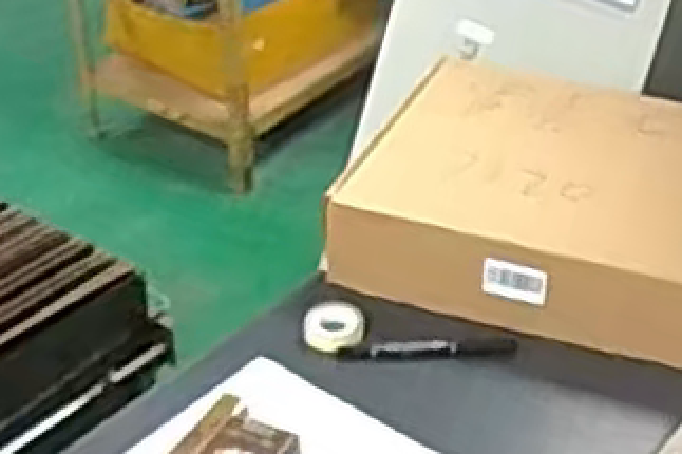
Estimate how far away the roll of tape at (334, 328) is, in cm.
107.9
